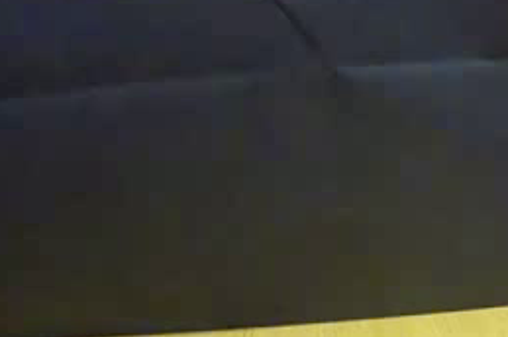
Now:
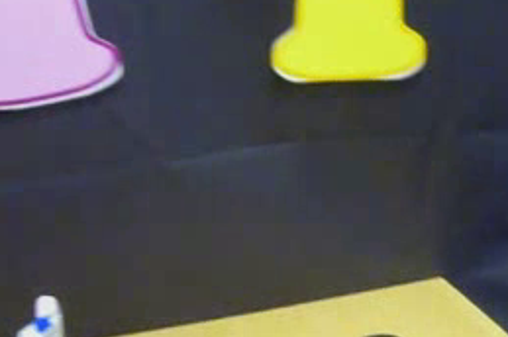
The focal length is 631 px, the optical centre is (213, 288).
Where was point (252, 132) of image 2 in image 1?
[472, 38]
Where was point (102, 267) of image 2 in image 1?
[240, 221]
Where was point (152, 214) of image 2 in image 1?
[317, 151]
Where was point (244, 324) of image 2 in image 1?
[435, 327]
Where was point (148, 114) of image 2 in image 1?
out of view
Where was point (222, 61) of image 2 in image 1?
out of view
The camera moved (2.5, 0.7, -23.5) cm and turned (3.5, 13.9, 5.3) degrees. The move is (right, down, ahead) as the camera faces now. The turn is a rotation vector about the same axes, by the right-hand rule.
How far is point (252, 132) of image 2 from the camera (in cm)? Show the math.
In image 1: (472, 38)
Lens distortion: too large to triangulate
Depth by eye ≈ 63.3 cm
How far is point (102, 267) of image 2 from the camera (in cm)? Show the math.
In image 1: (240, 221)
Lens distortion: too large to triangulate
Depth by eye ≈ 69.7 cm
